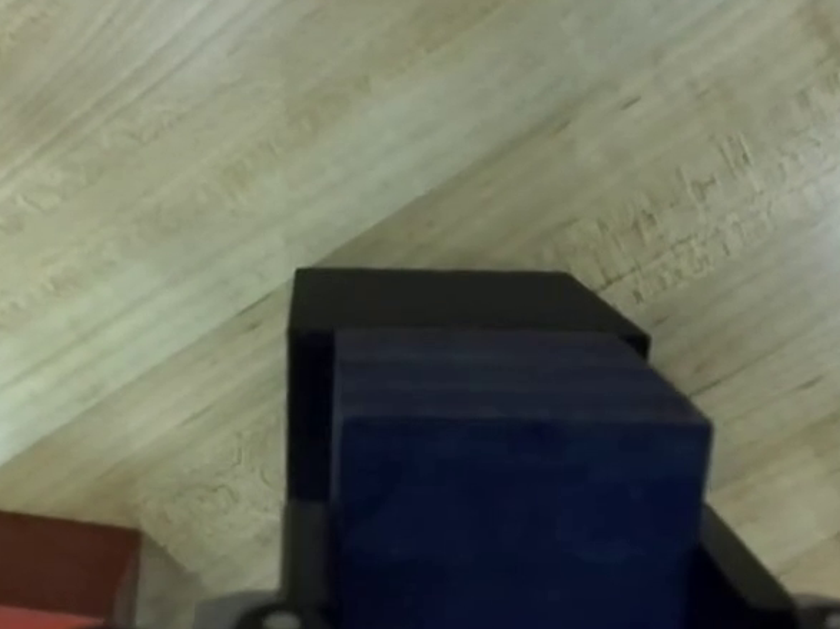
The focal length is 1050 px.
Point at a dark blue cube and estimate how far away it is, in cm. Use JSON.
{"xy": [521, 443], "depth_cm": 14.7}
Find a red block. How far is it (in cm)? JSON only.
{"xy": [13, 579], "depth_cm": 24.6}
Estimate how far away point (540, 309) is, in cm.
21.2
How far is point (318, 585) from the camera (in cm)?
13.5
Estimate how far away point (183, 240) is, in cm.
25.6
